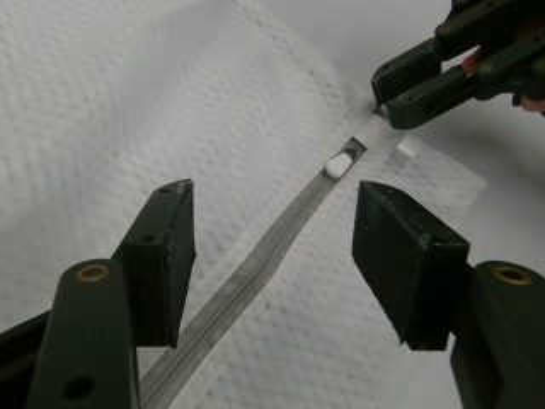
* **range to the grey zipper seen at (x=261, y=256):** 0.173m.
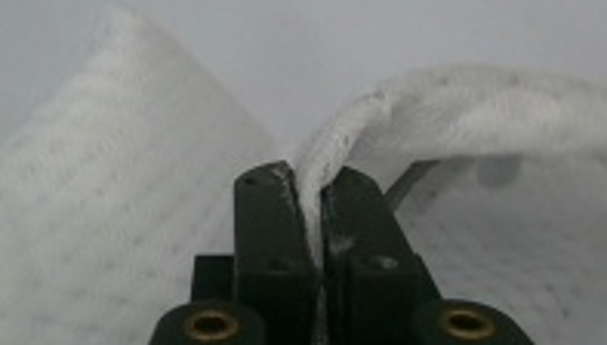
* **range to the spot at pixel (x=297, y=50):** 0.264m.
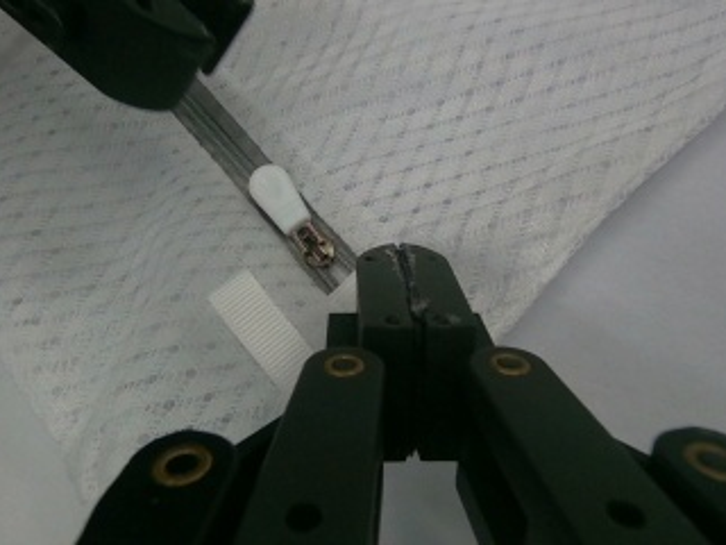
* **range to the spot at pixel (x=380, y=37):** 0.145m.
